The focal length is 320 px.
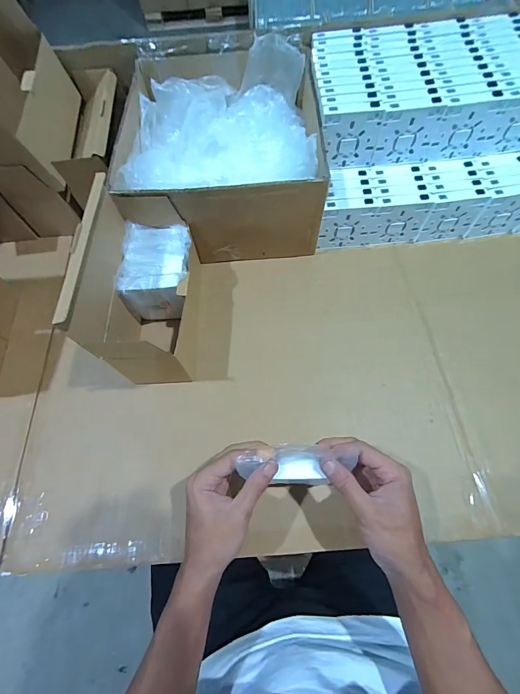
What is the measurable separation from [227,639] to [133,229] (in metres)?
0.575

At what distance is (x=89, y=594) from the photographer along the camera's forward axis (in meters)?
0.984

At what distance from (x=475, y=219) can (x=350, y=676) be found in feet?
2.156

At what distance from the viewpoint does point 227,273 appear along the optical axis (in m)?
0.557

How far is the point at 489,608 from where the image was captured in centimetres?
95.6

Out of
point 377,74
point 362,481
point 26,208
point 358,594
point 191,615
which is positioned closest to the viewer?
point 191,615

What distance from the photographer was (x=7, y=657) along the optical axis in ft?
3.056

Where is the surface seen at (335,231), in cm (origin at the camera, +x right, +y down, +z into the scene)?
(12.7, -19.4, 53.8)

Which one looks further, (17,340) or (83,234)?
(17,340)

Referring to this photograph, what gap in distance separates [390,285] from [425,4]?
2502mm

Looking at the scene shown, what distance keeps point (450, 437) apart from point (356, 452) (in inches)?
7.67

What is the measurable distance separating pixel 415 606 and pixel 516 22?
844mm

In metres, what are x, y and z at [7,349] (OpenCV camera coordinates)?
(-0.410, 0.005, 0.509)

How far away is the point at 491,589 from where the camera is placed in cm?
97.3

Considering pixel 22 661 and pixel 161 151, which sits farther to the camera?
pixel 22 661

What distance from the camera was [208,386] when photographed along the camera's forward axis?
1.532ft

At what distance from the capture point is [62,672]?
0.912 meters

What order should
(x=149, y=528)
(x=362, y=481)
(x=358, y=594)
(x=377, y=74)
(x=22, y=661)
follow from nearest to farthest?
(x=362, y=481), (x=149, y=528), (x=358, y=594), (x=377, y=74), (x=22, y=661)

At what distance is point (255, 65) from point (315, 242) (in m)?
0.326

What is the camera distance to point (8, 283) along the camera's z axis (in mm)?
525

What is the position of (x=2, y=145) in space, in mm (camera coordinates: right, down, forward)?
(-360, -282, 438)

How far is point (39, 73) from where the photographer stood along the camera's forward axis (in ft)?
1.539
